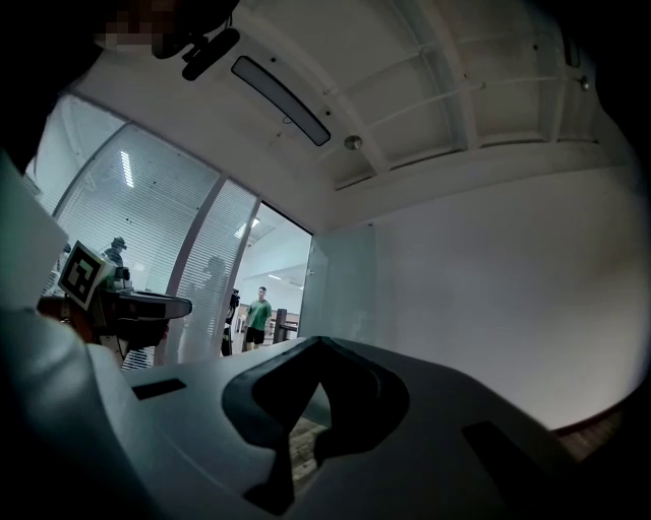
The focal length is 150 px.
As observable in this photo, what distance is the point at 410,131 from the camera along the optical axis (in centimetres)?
166.0

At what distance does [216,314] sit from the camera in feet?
3.637

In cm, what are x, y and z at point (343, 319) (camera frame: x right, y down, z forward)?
(22.8, 62.8, 157.2)

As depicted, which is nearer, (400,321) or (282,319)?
(400,321)

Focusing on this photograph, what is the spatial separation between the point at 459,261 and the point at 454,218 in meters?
0.474

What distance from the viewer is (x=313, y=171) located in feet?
8.090

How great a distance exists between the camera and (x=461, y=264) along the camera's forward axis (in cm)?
113.2

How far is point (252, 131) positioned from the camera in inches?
62.59

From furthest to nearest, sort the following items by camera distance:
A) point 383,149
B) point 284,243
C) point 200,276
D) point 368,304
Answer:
1. point 284,243
2. point 383,149
3. point 368,304
4. point 200,276

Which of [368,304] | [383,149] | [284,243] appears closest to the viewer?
[368,304]

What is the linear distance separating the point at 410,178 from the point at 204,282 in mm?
2883

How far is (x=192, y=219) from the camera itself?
1.049 meters

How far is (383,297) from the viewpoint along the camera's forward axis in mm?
1496

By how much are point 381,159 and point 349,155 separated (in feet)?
1.869

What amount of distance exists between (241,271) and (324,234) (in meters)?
3.934

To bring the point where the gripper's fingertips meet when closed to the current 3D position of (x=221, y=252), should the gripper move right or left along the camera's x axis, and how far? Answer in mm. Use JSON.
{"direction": "left", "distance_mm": 890}

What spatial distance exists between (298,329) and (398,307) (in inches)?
48.10

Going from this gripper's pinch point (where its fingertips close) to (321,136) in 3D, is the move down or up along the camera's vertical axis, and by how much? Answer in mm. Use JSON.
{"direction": "up", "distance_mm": 1332}

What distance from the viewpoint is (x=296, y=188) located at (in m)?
2.073

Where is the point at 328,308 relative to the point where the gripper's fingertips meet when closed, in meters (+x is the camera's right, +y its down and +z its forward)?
(0.078, 0.498, 1.624)

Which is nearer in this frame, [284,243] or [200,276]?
[200,276]

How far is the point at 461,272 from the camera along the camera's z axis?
3.651ft

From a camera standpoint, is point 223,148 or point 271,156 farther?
point 271,156

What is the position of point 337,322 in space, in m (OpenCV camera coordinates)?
(0.166, 0.675, 1.602)

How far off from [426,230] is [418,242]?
0.552 feet

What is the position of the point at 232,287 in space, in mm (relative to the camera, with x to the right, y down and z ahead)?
(-798, 243, 1248)

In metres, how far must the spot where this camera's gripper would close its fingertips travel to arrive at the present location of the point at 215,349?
1.459
